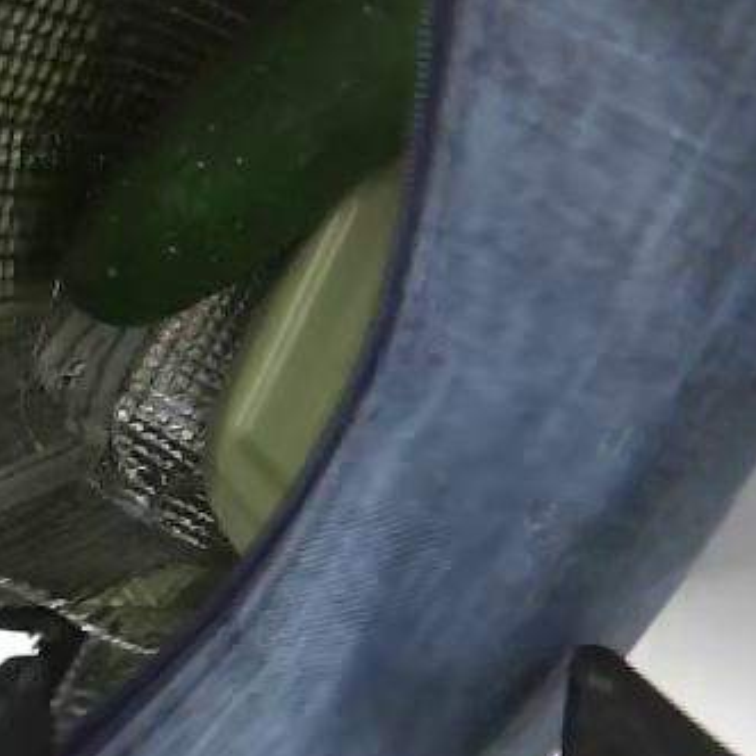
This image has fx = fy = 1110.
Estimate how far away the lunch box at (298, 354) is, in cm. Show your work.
Real size: about 9.5 cm
Endpoints: (217, 518), (395, 162)
Size in pixels = sqrt((395 - 217)^2 + (518 - 162)^2) = 398 px
Depth = focal length * real size / size in pixels = 1110 * 9.5 / 398 = 26.5 cm
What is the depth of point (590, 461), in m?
0.121
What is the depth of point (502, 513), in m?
0.123
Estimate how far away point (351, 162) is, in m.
0.234
